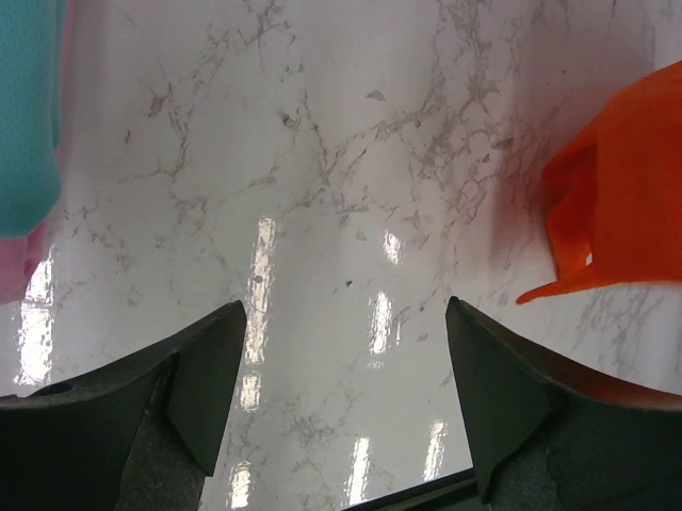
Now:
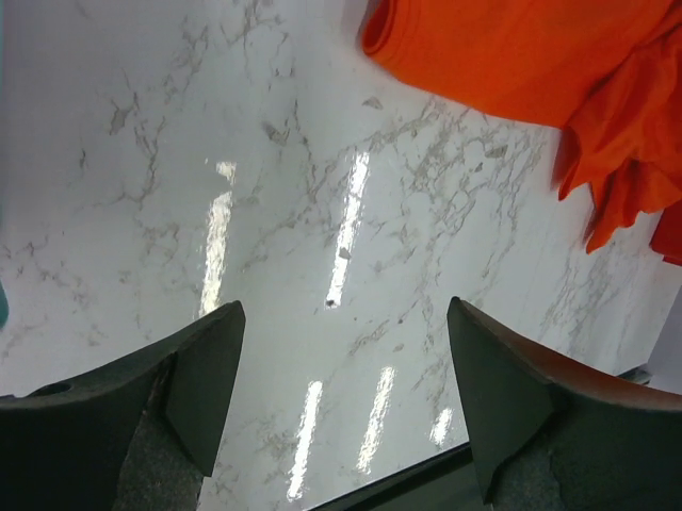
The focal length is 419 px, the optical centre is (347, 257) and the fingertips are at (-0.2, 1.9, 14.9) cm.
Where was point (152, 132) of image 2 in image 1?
[184, 116]
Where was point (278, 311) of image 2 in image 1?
[299, 287]
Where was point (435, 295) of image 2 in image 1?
[454, 284]
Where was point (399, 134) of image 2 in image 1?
[403, 124]
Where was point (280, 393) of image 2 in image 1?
[304, 373]
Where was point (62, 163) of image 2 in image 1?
[111, 140]
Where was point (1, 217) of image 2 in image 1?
[63, 184]
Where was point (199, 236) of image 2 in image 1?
[224, 210]
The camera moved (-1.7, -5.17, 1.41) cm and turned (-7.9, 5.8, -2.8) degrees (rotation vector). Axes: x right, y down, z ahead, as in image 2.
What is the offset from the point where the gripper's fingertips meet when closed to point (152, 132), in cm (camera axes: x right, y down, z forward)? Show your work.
Same point in image 1: (184, 116)
Lens distortion: small
With the camera's turn undone = (184, 116) rotated by (7.9, -5.8, 2.8) degrees = (130, 29)
Parallax in y = 29 - 132 = -103 px
Pixels from centre = 29 - 257 = -228 px
Depth = (focal length * move down - pixels from centre * move ahead) / parallax = (419 * (-5.17) - (-228) * 1.41) / (-103) = (-2166.23 - (-321.48)) / (-103) = -1844.75 / (-103) = 17.9 cm
Right of the camera = (x - centre x) * depth / focal length = (152 - 347) * 17.9 / 419 = -8.3 cm
Down from the camera = (y - centre y) * depth / focal length = (132 - 257) * 17.9 / 419 = -5.3 cm
Offset = (right, down, depth) - fingertips = (-8.3, -5.3, 17.9) - (-0.2, 1.9, 14.9) = (-8.1, -7.2, 3.0) cm
Between the fingers? no
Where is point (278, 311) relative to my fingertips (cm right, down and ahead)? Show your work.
Same point in image 1: (299, 287)
Lens distortion: small
With the camera's turn undone = (299, 287) rotated by (7.9, -5.8, 2.8) degrees = (255, 226)
Parallax in y = 226 - 311 = -85 px
Pixels from centre = 226 - 257 = -31 px
Depth = (focal length * move down - pixels from centre * move ahead) / parallax = (419 * (-5.17) - (-31) * 1.41) / (-85) = (-2166.23 - (-43.71)) / (-85) = -2122.52 / (-85) = 25.0 cm
Right of the camera = (x - centre x) * depth / focal length = (278 - 347) * 25.0 / 419 = -4.1 cm
Down from the camera = (y - centre y) * depth / focal length = (311 - 257) * 25.0 / 419 = 3.2 cm
Offset = (right, down, depth) - fingertips = (-4.1, 3.2, 25.0) - (-0.2, 1.9, 14.9) = (-3.9, 1.3, 10.1) cm
Between the fingers? no
